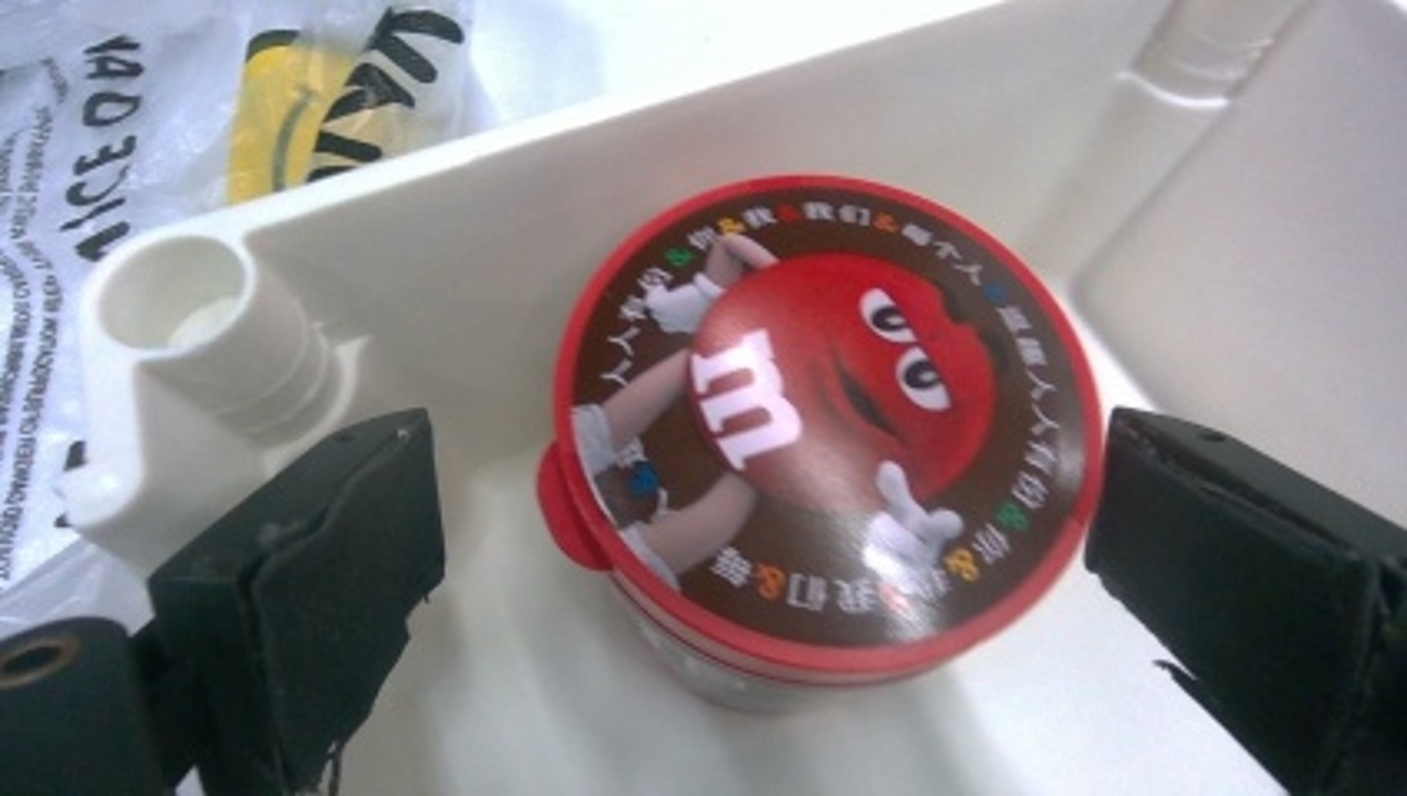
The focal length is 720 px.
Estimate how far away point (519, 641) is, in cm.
13.9
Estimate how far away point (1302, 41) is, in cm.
12.4
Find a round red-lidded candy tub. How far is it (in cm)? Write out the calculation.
Position in the image: (817, 475)
Opposite edges: (637, 236), (997, 631)
Apparent span = sqrt((997 - 637)^2 + (631 - 236)^2) = 534 px
Actual span ≈ 6.2 cm
Depth = focal length * actual span / apparent span = 720 * 6.2 / 534 = 8.4 cm
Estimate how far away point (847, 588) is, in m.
0.073
